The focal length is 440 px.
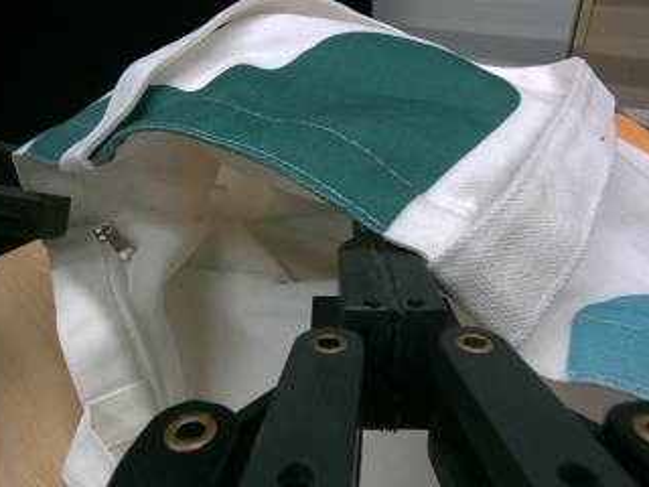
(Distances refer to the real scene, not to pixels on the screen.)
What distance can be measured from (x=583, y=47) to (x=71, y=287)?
149.3 cm

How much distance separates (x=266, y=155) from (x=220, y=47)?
0.114m

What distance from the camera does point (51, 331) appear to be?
1.051 ft

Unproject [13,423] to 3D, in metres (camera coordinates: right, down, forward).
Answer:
(-0.181, 0.104, 0.259)

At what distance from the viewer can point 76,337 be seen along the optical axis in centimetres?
20.6

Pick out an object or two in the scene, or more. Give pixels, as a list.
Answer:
- bag [333, 112]

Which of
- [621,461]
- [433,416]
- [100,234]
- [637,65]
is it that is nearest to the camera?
[621,461]

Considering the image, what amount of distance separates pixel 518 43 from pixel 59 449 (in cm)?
152.5

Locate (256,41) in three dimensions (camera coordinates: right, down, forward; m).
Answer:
(-0.033, -0.099, 0.217)

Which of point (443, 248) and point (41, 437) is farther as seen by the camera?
point (41, 437)

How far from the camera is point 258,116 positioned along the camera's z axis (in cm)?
16.3

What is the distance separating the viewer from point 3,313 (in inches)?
13.38

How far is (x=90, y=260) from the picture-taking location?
0.234m

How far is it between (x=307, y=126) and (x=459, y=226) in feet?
0.212

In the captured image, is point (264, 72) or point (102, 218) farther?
point (102, 218)

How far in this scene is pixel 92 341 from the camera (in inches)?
8.14

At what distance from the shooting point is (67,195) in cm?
23.8

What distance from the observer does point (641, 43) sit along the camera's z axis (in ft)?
3.841
